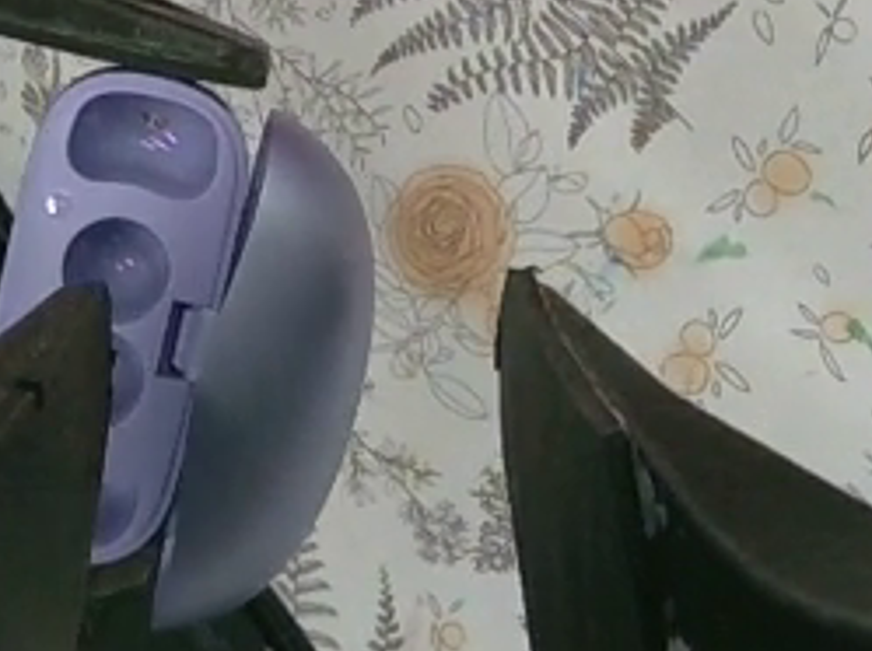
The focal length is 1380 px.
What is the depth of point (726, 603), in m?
0.068
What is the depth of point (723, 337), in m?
0.375
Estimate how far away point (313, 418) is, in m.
0.166
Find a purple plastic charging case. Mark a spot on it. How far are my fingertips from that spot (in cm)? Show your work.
Where the fingertips would meet: at (303, 311), depth ≈ 14.9 cm
Purple plastic charging case: at (232, 267), depth ≈ 16.6 cm
Ahead = object depth - fingertip depth = 16.6 - 14.9 = 1.7 cm
Right of the fingertips ≈ -0.9 cm
Down from the fingertips ≈ -0.3 cm
Distance = √(ahead² + right² + down²) = √(1.7² + (-0.9)² + (-0.3)²) = 1.9 cm
